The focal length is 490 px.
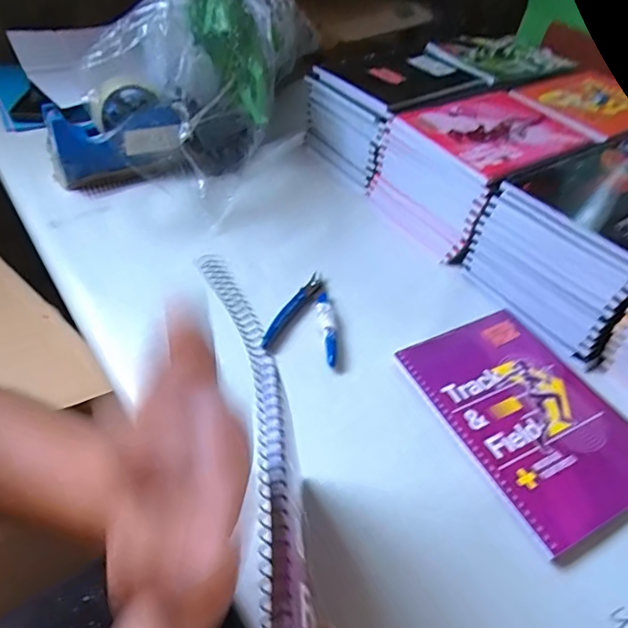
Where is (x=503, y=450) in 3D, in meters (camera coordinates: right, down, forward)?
(0.152, 0.110, 0.393)

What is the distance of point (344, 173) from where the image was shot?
2.247 ft

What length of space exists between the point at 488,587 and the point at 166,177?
55.9cm

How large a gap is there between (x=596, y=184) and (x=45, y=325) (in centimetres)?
66.4

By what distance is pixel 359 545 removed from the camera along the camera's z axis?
339 millimetres

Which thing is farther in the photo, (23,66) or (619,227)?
(23,66)

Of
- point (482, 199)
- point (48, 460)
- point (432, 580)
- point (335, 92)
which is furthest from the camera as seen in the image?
point (335, 92)

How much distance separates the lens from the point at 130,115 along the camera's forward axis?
58.5 centimetres

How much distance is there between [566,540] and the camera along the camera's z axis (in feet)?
1.14

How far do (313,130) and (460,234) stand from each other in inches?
12.61

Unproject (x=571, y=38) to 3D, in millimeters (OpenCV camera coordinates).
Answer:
(434, -464, 820)

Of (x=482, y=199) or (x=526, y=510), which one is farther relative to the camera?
(x=482, y=199)

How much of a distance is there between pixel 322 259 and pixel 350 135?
0.21 metres

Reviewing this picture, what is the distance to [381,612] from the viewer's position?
1.056ft

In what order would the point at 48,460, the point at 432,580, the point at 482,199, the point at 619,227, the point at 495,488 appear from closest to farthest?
1. the point at 48,460
2. the point at 432,580
3. the point at 495,488
4. the point at 619,227
5. the point at 482,199

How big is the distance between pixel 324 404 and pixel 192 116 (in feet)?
1.16

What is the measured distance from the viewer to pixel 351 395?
0.43 m

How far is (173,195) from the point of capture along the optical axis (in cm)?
60.1

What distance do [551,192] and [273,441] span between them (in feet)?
1.31

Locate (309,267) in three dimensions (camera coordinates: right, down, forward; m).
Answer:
(-0.005, -0.053, 0.556)

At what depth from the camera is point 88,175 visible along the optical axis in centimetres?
61.2

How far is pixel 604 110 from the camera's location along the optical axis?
25.30 inches

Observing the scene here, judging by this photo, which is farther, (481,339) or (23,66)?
(23,66)
